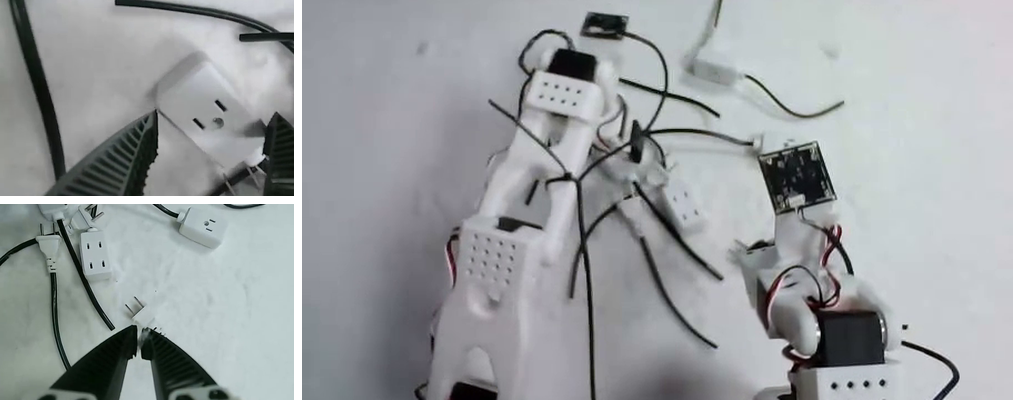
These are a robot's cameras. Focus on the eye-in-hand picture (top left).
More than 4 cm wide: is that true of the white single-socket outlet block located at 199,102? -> No.
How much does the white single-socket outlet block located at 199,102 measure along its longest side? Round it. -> around 5 cm
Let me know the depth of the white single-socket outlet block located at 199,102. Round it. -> About 12 cm.
